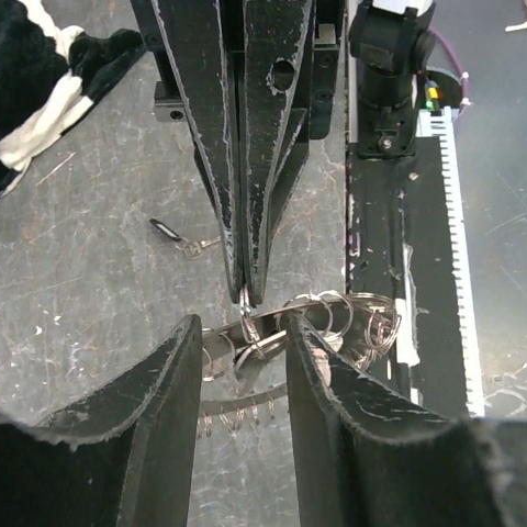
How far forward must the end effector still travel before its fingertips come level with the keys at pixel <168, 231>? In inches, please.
12.4

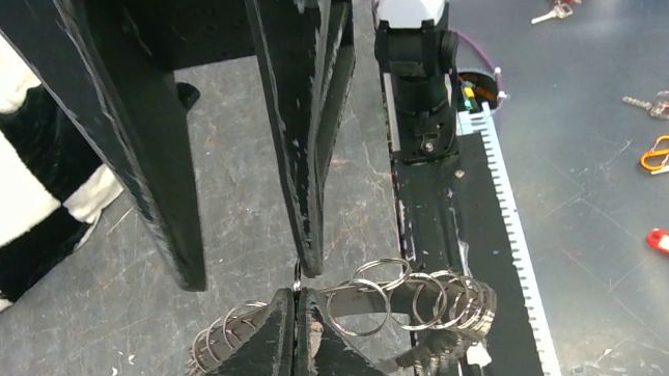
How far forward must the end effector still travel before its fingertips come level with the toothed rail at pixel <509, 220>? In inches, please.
9.9

